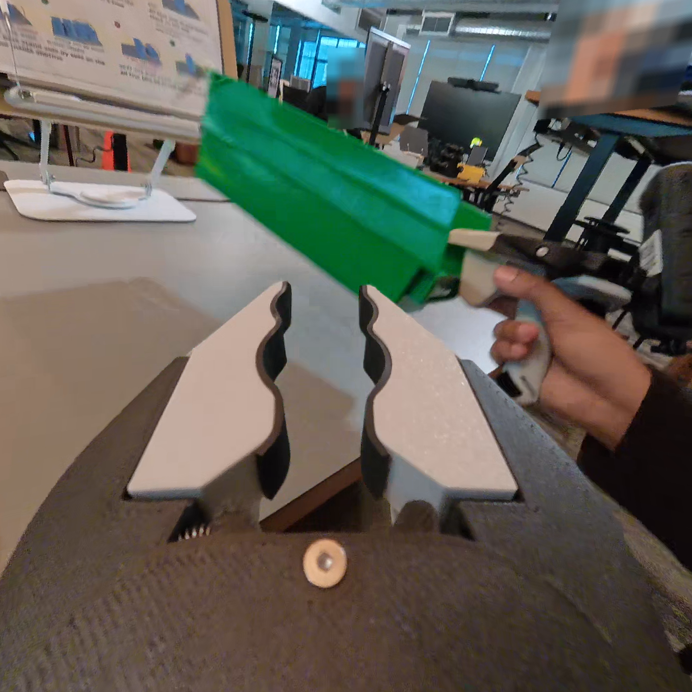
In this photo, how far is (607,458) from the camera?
259 mm

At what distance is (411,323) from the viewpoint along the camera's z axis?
0.108m

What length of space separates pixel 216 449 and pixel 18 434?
8.37 inches

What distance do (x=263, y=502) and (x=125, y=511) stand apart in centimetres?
16.5

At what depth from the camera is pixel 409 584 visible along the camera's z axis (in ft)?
0.168

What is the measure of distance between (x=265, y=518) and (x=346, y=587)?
0.570 feet

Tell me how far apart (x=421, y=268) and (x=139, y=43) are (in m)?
0.471

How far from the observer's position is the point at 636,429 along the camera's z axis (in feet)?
0.800

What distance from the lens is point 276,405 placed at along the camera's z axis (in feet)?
0.262

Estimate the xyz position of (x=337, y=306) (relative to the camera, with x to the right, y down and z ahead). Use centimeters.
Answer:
(-1.2, -5.1, 44.4)

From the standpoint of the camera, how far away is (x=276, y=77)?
9.316ft

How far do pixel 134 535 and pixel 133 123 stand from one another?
20.53 inches

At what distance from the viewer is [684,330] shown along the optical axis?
0.813 feet

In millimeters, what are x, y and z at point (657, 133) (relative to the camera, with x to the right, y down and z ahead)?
(1141, -788, 1311)

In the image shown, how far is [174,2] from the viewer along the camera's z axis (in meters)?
0.426

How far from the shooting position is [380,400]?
0.083 metres

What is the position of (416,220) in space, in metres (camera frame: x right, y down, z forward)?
(0.047, -0.086, 0.238)

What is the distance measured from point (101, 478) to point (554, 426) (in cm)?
188.2
